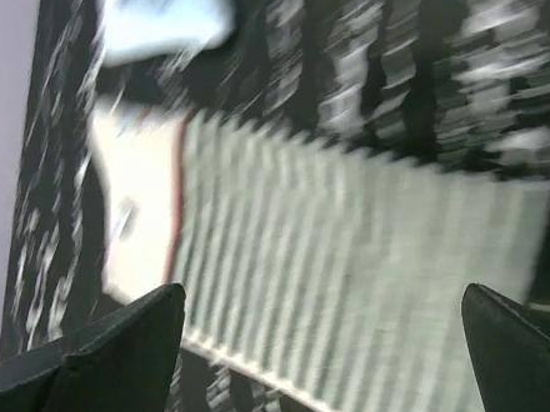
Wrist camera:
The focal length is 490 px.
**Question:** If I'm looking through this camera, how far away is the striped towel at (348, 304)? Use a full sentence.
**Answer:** In this image, the depth of the striped towel at (348, 304) is roughly 35.0 centimetres.

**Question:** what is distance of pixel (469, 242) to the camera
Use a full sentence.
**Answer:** Looking through the camera, pixel (469, 242) is about 30.3 centimetres away.

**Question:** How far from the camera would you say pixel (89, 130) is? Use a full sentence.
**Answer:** In camera coordinates, pixel (89, 130) has a depth of 51.6 centimetres.

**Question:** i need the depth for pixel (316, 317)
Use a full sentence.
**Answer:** The z-distance from the camera to pixel (316, 317) is 36.3 centimetres.

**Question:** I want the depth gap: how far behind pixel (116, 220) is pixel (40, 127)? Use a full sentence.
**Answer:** Depth-wise, pixel (40, 127) exceeds pixel (116, 220) by 8.0 centimetres.

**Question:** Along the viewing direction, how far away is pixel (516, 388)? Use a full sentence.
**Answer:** The distance from the camera to pixel (516, 388) comes out to 10.1 centimetres.

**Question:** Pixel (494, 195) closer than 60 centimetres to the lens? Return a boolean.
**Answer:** true

